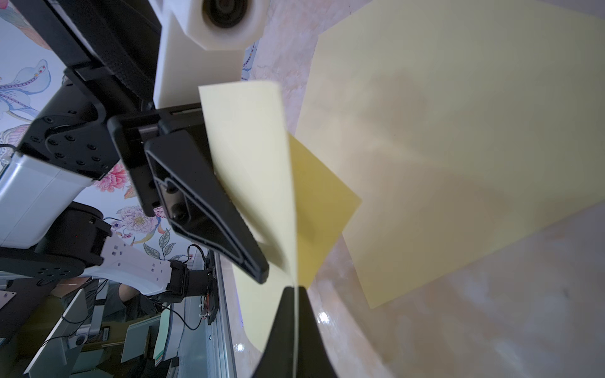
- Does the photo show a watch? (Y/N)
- N
- What distance separates the sheet at (252, 147) from the camera? Answer in meters.
- about 0.077 m
